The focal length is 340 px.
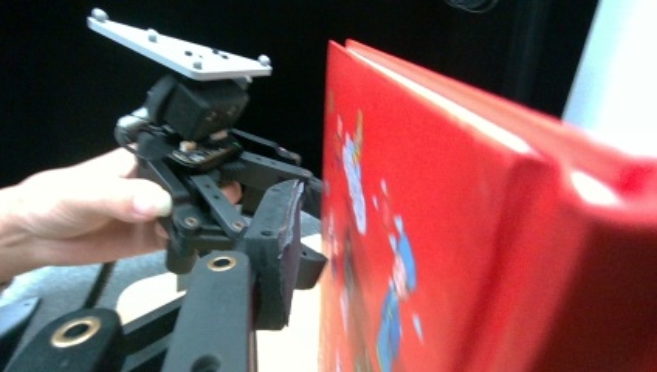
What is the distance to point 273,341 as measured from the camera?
314 millimetres

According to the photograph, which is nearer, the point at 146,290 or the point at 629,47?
the point at 146,290

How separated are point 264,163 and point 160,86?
0.07 meters

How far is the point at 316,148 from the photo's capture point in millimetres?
1420

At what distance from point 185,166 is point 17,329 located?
1371 mm

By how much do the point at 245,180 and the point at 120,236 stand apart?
109mm

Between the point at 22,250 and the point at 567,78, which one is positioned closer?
the point at 22,250

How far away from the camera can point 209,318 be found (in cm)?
6.4

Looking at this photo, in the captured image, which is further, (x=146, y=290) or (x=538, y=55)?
(x=538, y=55)

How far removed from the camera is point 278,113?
4.163ft

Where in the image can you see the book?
(465,233)

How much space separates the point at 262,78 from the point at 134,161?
104.0 cm

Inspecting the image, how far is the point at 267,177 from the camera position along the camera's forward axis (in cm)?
22.5

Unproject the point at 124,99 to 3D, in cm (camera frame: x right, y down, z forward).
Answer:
(-62.7, -26.7, 103.5)

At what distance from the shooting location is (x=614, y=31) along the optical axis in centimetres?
126.2

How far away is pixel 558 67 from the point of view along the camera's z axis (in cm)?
125.3

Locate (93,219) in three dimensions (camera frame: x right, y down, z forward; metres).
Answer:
(-0.139, 0.020, 0.199)

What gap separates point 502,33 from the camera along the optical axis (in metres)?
1.34
